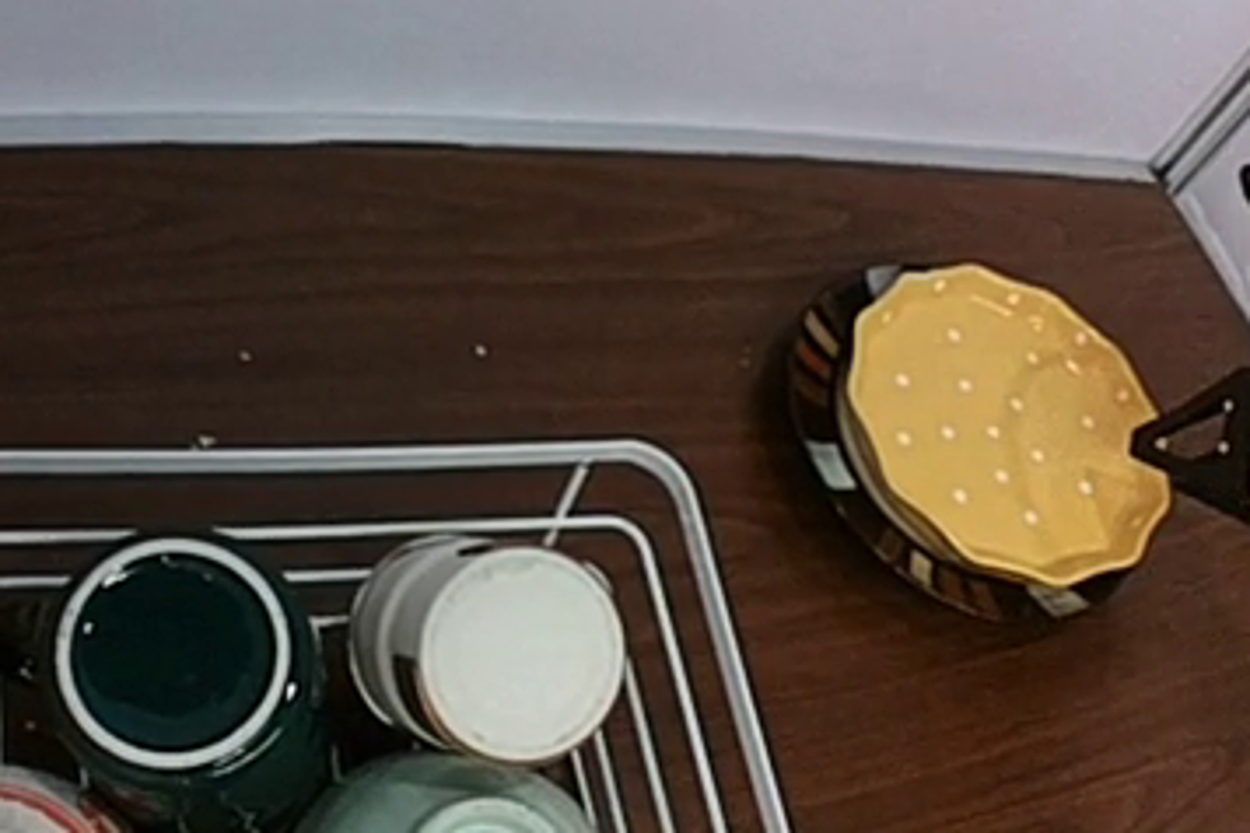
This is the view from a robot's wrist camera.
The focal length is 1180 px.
- After releasing the beige cup seen at <488, 649>, which way in the camera image should the wrist move to get to the dark green cup seen at <176, 663>, left or right?
- Left
- With only leftward moves allowed in the camera's view, which of the beige cup seen at <488, 649> or the dark green cup seen at <176, 663> should be moved to close the gap between them?
- The beige cup
